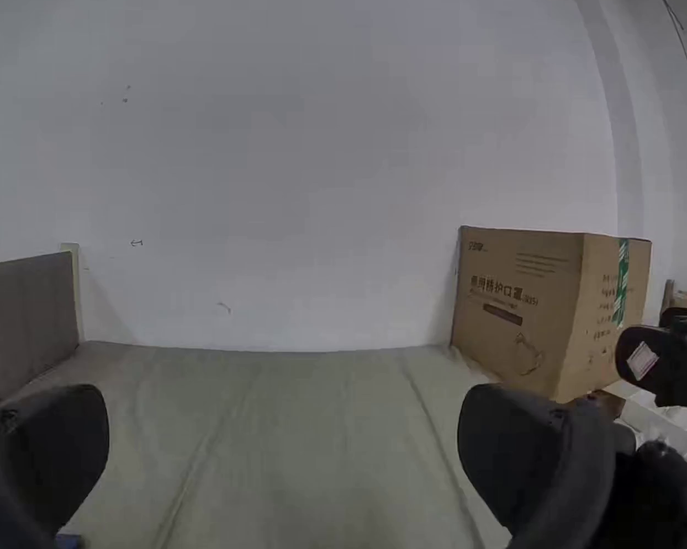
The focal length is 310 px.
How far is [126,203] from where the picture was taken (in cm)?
91.8

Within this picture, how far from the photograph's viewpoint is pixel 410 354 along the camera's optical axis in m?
1.20

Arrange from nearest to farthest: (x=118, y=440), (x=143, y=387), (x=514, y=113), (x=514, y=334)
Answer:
1. (x=118, y=440)
2. (x=143, y=387)
3. (x=514, y=334)
4. (x=514, y=113)

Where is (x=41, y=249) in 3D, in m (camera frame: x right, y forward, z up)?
(-1.177, 0.837, 0.065)

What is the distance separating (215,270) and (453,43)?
4.668 feet

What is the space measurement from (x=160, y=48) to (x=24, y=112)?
26.95 inches

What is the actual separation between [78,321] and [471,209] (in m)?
1.65

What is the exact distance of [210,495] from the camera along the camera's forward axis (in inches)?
17.06

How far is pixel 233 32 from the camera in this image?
0.90 meters

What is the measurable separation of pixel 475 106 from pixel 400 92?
37.3cm

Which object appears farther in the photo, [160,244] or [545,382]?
[160,244]

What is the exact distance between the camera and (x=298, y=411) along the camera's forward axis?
2.499ft

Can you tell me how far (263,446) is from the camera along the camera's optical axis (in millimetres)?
602

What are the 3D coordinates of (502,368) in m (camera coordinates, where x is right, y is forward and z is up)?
(0.562, 0.998, -0.332)

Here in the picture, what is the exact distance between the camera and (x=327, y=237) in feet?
3.72

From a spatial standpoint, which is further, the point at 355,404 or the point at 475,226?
the point at 475,226

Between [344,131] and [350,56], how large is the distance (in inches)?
12.80

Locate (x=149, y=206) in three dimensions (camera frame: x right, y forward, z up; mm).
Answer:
(-681, 945, 233)

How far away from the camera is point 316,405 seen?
79.8cm

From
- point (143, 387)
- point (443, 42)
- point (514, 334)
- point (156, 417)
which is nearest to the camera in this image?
point (156, 417)

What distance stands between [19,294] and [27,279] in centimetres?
6.2

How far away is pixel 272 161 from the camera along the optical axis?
1.03m

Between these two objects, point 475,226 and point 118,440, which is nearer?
point 118,440
